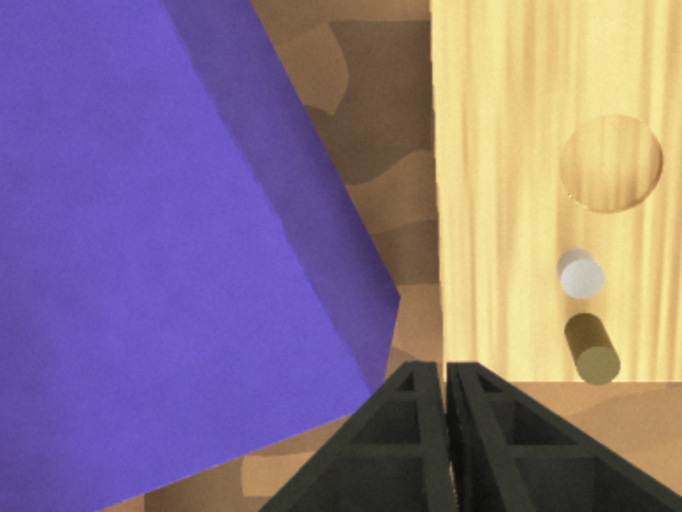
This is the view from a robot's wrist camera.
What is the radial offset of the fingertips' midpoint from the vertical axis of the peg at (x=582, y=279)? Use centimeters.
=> 4.0
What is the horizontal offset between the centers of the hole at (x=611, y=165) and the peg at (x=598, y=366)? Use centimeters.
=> 5.3
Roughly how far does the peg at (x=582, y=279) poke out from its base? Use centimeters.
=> 1.0
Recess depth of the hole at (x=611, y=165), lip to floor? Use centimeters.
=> 0.4
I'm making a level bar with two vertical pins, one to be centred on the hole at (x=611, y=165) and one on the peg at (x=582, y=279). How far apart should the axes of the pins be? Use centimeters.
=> 3.3
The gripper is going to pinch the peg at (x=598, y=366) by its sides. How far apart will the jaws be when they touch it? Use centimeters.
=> 1.2
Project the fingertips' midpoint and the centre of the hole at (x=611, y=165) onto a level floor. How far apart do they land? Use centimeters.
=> 5.6
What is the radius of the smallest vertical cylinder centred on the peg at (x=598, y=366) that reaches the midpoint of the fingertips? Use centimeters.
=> 4.9
